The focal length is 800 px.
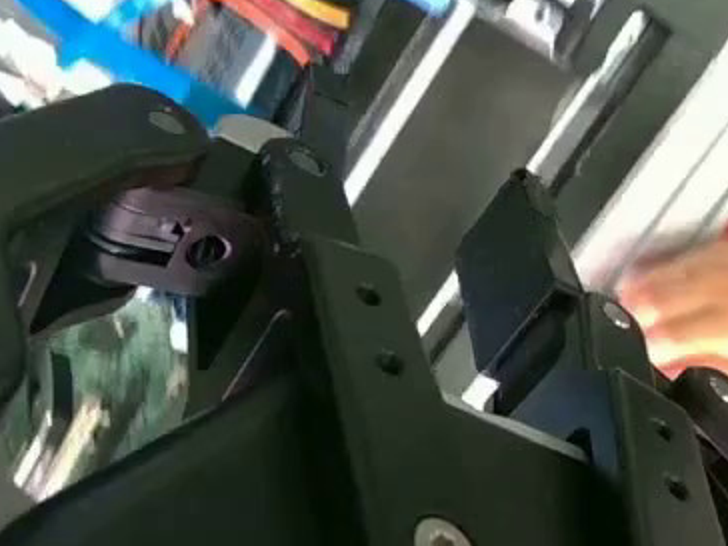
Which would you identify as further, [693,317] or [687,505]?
[693,317]

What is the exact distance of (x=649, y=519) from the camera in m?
0.081

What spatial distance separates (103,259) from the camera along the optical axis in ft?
0.349

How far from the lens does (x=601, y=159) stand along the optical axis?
21.9 centimetres

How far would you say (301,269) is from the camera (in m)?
0.093

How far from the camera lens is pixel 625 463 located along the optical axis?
0.290ft

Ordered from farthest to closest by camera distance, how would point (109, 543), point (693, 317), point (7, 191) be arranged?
point (693, 317) > point (7, 191) > point (109, 543)

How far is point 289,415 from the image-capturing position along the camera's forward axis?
0.082 meters

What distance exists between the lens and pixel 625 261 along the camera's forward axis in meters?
0.510

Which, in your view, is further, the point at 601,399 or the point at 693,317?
the point at 693,317

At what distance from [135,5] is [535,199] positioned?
6.73 inches

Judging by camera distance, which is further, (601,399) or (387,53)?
(387,53)

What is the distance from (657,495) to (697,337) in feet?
1.337

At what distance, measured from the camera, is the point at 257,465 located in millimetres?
75

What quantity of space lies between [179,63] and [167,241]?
0.549 feet

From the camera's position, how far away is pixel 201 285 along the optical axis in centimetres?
11.4

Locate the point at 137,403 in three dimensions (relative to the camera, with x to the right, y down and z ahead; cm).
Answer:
(-11.7, 6.6, 41.4)

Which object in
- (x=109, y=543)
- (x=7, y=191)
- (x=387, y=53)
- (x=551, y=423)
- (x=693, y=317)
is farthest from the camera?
(x=693, y=317)

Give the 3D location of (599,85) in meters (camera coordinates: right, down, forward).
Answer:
(0.064, -0.051, 0.213)

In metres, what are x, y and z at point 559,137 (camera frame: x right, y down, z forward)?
(0.054, -0.038, 0.218)

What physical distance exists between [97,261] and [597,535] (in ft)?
0.229

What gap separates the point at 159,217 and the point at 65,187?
0.064 feet

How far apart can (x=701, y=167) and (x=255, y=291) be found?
0.441 m
